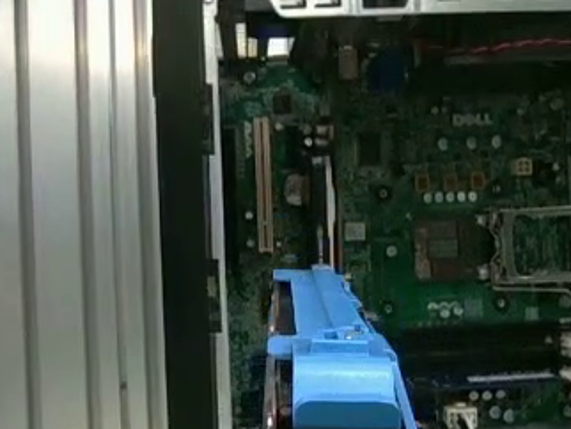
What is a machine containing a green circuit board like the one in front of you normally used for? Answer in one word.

Computing

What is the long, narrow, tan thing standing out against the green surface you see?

An expansion slot

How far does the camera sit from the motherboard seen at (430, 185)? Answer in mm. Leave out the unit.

460

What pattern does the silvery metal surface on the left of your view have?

It has long parallel ridges running up and down.

